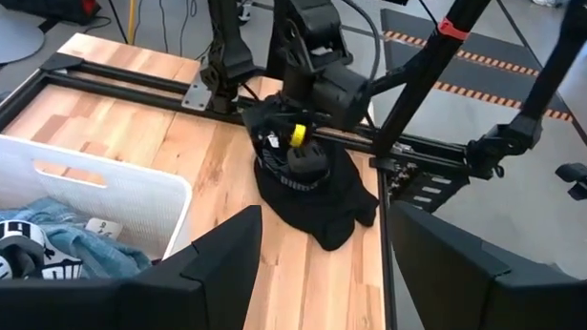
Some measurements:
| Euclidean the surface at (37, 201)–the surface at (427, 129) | 75.1in |
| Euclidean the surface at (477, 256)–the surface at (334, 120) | 14.7in |
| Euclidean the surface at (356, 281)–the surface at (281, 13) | 17.3in |
